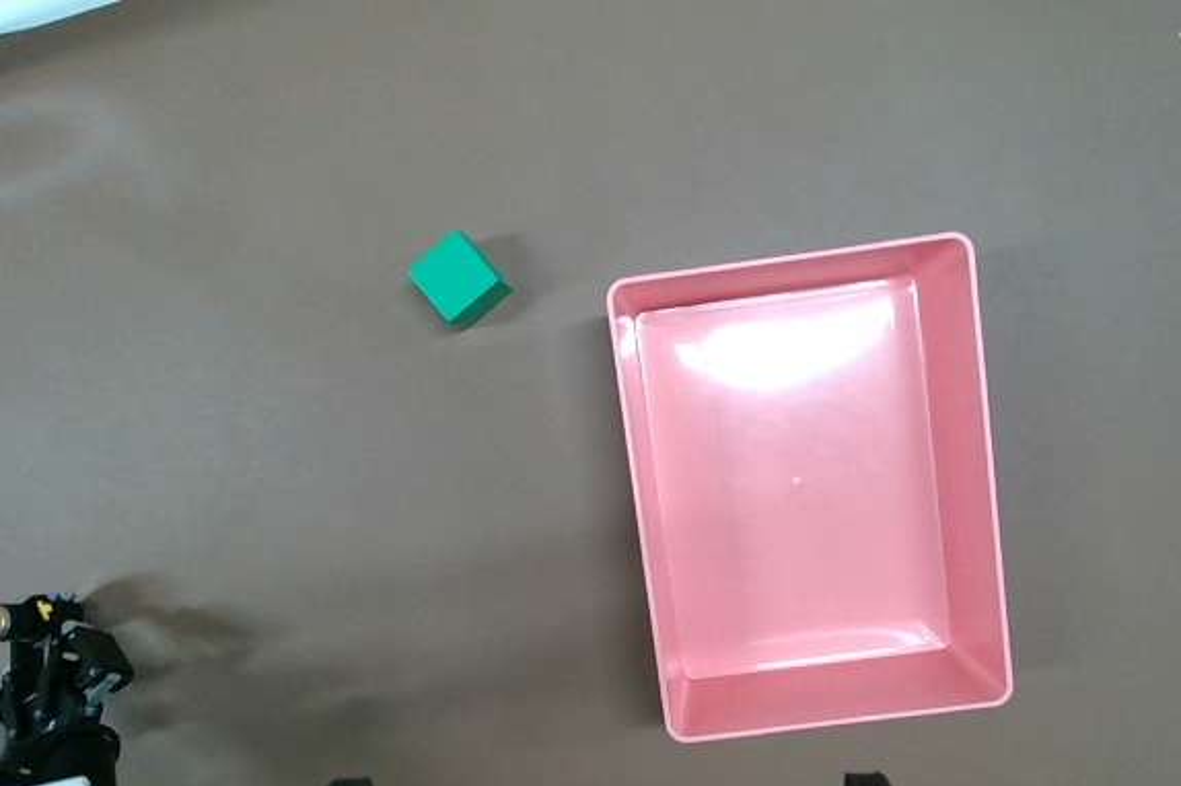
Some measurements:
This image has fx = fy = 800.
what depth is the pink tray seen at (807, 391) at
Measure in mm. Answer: 621 mm
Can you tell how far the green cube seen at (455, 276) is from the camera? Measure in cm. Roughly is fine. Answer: 58 cm
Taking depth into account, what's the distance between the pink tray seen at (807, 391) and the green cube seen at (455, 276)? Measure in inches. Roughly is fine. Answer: 11 in
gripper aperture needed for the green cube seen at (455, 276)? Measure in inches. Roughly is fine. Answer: 2 in
